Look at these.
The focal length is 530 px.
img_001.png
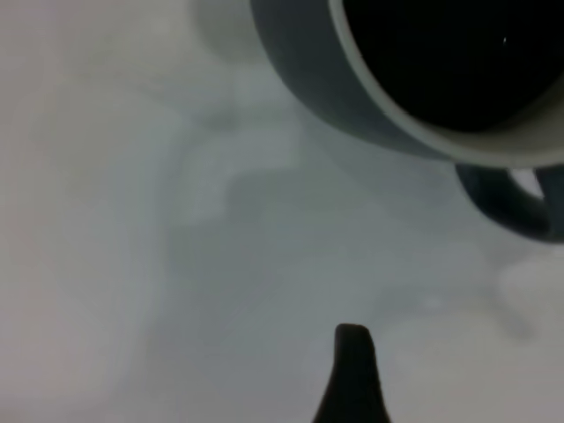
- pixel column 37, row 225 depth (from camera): 20.2 cm
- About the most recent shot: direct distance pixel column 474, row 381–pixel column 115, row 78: 21.4 cm
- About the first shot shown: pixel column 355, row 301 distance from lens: 23.7 cm
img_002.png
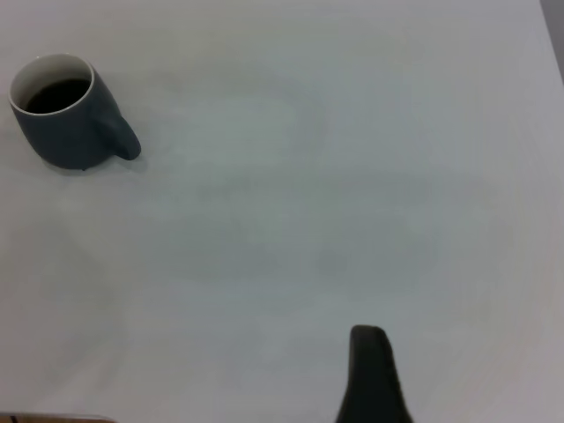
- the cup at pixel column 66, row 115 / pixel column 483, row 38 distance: 49.6 cm
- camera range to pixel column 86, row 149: 54.2 cm
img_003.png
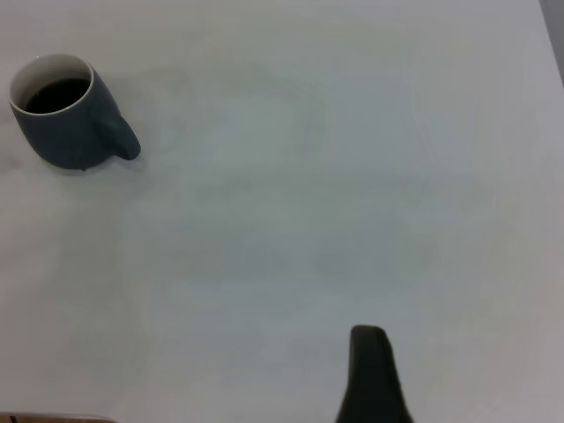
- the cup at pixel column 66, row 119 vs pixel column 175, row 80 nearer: the cup at pixel column 66, row 119
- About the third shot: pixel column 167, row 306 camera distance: 49.4 cm
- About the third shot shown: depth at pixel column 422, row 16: 68.6 cm
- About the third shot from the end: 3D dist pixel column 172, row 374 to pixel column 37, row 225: 8.4 cm
